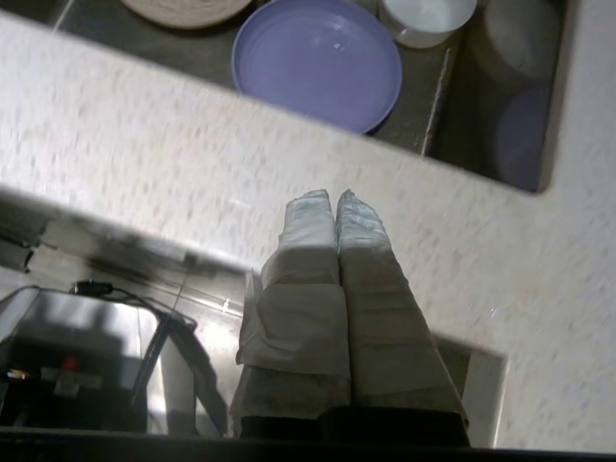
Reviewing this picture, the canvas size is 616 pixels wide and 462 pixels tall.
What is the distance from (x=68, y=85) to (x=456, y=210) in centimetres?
23.5

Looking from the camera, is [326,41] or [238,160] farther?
[326,41]

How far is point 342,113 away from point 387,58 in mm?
86

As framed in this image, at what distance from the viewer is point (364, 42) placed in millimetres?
497

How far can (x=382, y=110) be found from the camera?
0.473 meters

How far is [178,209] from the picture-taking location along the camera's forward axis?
22.1 cm

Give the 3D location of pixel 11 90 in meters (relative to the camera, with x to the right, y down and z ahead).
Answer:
(-0.168, -0.080, 0.225)

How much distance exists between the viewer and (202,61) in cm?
48.3

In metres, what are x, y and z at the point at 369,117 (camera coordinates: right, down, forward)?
(0.070, -0.130, 0.476)

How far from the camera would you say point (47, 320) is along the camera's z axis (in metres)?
0.741

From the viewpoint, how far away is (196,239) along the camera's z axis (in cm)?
21.8

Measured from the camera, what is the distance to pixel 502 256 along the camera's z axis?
0.242 m

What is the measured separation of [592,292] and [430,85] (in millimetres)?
343

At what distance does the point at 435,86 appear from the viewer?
51.1cm

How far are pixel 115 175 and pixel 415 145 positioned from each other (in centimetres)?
36.0

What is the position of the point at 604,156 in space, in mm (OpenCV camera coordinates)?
(189, -47, 268)

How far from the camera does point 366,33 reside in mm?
497

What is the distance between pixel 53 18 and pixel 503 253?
1.742 feet

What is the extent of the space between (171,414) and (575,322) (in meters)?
0.656

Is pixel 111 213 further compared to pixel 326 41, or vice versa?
pixel 326 41

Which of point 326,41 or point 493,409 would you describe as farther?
point 326,41
